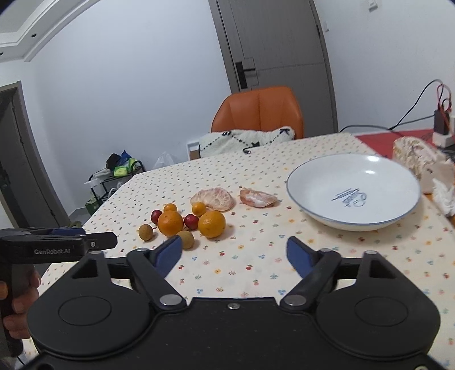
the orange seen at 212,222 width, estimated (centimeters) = 4
